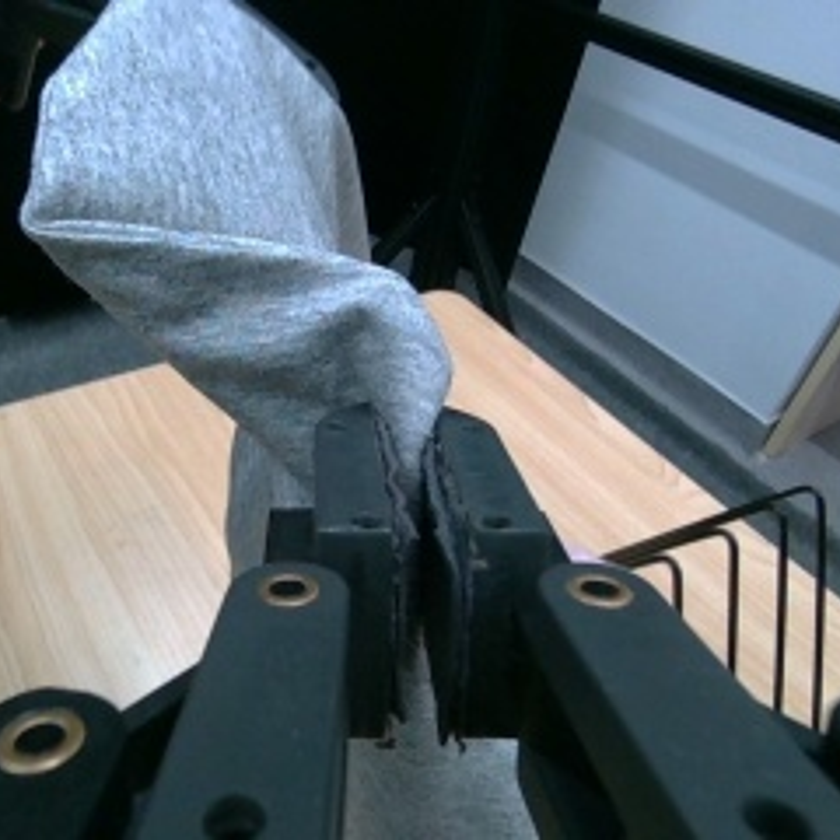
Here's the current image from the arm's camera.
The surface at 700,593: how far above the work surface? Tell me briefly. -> Measured up from the work surface, the surface at 700,593 is at 0.0 cm.
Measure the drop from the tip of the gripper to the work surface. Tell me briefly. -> The fingertips are 30.8 cm off the work surface.
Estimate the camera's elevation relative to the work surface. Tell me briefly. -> The camera is 38.7 cm above the work surface.
